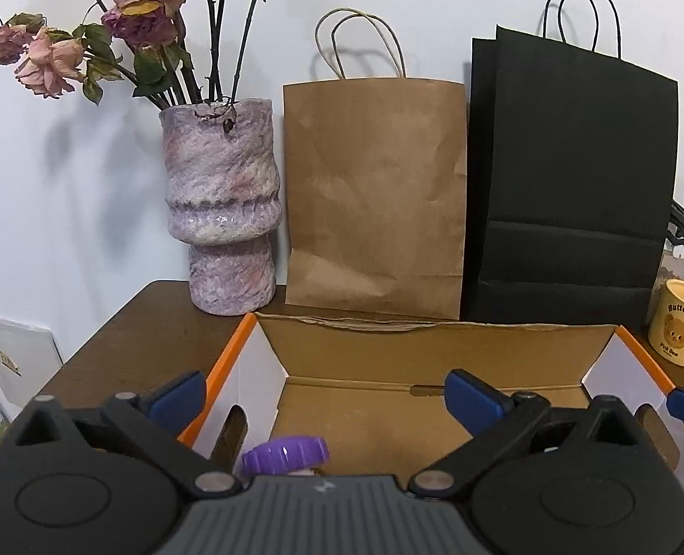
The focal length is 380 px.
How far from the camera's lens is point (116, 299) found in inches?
22.64

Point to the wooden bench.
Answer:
(148,327)

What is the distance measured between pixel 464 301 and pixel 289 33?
15.35 inches

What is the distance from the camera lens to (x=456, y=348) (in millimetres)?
295

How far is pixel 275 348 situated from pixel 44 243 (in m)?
0.575

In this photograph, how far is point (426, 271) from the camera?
0.416 meters

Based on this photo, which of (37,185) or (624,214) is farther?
(37,185)

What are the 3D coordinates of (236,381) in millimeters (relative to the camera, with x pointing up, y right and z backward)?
(-70, -71, -240)

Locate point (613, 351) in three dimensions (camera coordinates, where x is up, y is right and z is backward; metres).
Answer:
(-0.066, 0.247, -0.268)

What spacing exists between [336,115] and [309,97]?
0.039 metres

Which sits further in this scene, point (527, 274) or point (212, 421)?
point (527, 274)

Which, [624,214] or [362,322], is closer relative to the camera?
[362,322]

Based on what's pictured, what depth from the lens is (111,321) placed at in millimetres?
405

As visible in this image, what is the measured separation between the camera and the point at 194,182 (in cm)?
34.7

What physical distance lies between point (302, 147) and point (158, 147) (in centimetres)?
22.4

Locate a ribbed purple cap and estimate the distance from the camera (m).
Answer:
(286,452), 0.211 m

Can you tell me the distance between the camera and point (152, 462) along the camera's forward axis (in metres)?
0.063

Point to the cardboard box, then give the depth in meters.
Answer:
(434, 347), 0.296 meters

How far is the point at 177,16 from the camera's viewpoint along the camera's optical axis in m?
0.243

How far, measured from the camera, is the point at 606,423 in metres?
0.079
